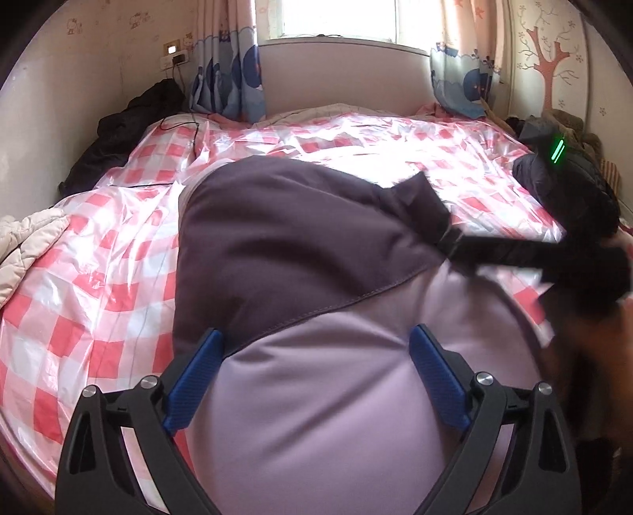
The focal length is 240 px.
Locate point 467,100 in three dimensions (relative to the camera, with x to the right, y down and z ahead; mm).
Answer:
(819, -900, 911)

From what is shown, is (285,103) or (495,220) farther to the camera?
(285,103)

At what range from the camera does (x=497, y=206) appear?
17.02 inches

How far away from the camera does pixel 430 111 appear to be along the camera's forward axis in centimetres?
104.6

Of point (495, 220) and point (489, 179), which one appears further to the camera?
point (489, 179)

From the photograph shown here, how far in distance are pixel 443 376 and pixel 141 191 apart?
71.3cm

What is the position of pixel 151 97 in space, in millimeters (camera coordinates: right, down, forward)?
(-691, -705, 654)

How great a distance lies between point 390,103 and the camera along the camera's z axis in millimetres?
1045

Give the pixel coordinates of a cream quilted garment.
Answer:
(28, 246)

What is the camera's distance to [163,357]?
0.227 meters

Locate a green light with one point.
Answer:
[558,153]

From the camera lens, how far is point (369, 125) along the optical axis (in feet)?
2.642

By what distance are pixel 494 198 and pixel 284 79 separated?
1.005 meters

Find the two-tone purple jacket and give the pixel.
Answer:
(309, 277)

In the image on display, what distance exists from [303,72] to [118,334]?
3.939 feet

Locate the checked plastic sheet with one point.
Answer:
(99, 277)

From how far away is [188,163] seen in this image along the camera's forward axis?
2.204 ft

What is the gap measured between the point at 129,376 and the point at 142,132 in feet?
2.740

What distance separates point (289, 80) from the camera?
2.926 feet

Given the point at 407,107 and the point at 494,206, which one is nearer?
the point at 494,206

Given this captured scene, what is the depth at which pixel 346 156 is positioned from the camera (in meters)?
0.650
